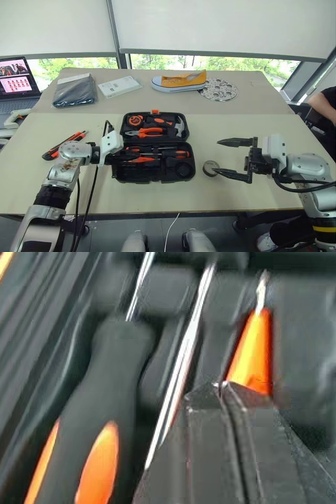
Distance of the slim orange tester screwdriver @ (250, 345) from the lens in centimeters? Answer: Roughly 12.3 cm from the viewpoint.
Distance of the spot at pixel (75, 450) from the lens in centimeters? Answer: Roughly 11.0 cm from the viewpoint.
Distance of the spot at pixel (53, 493) from the lens in centimeters? Answer: Roughly 10.4 cm from the viewpoint.
Distance of the spot at pixel (245, 393) from the lens in centimeters? Answer: Roughly 9.0 cm from the viewpoint.
Distance of the spot at pixel (234, 347) from the lens in centimeters? Answer: Roughly 12.7 cm from the viewpoint.
Distance of the spot at pixel (198, 310) from the lens in centimeters? Answer: Roughly 13.4 cm from the viewpoint.
What depth does the camera see the spot at pixel (36, 265) at in centimeters? Answer: 14.4 cm.
What's the range from the camera to the spot at pixel (229, 444) in centimeters? Answer: It's roughly 6.6 cm from the lens.
